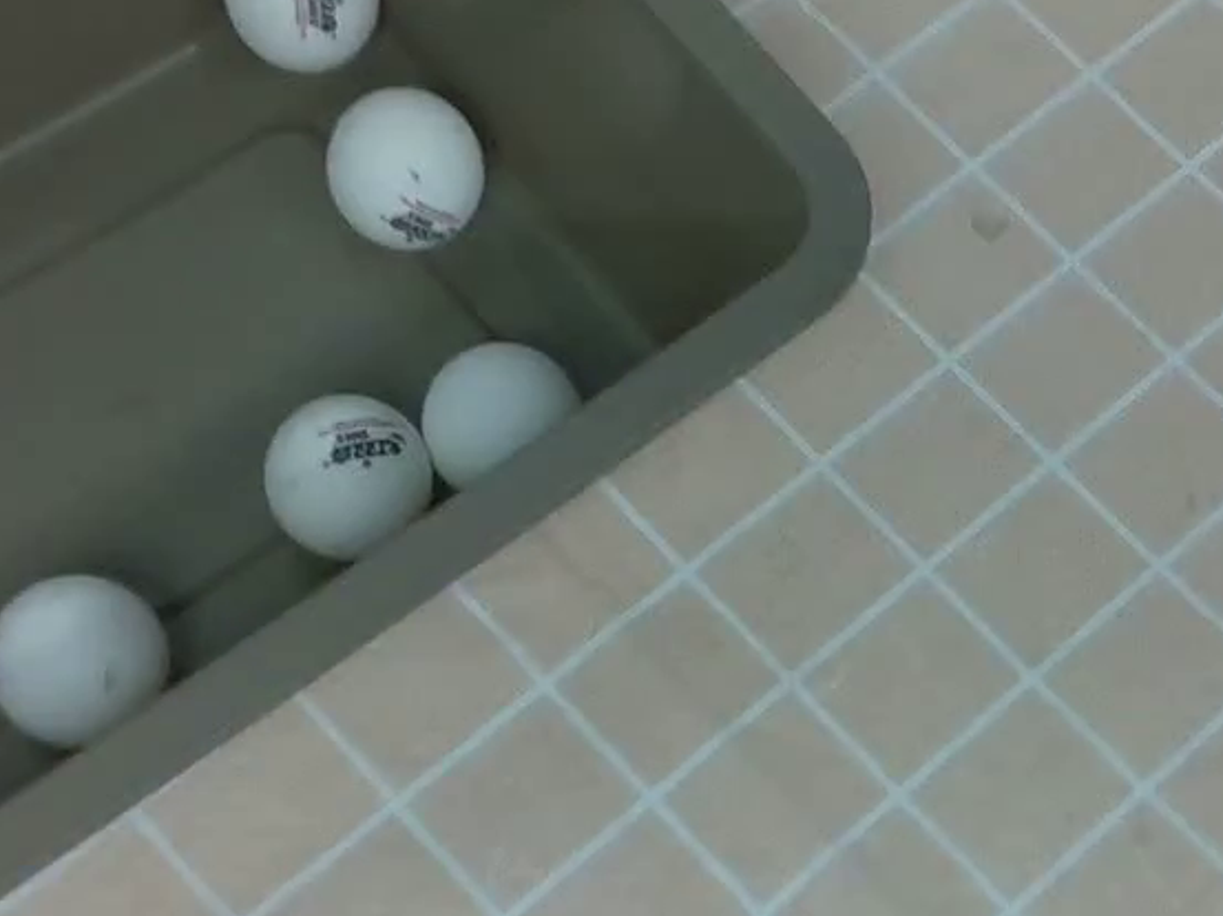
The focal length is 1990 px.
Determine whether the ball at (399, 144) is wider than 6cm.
no
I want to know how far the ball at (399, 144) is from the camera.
49.8cm
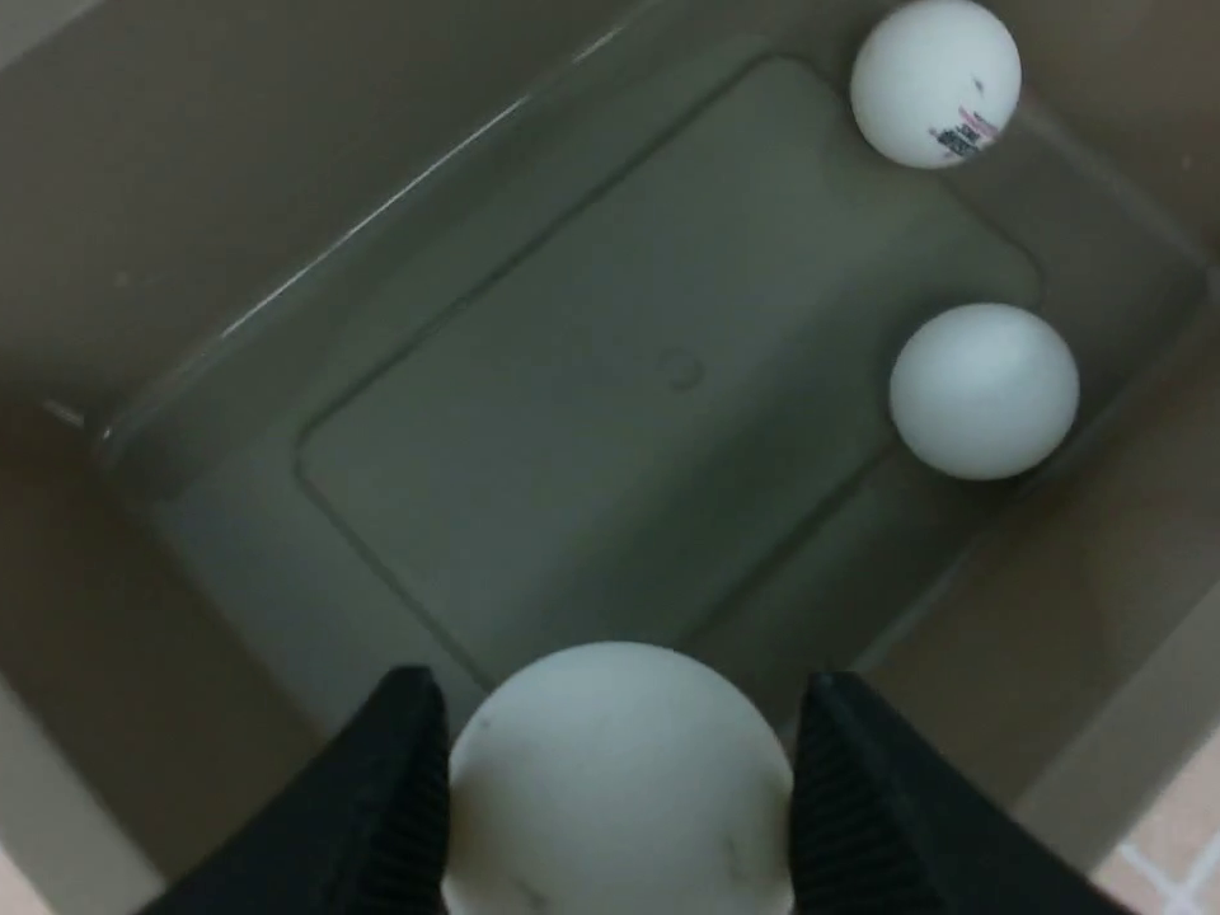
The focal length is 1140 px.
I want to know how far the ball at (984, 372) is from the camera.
25.1cm
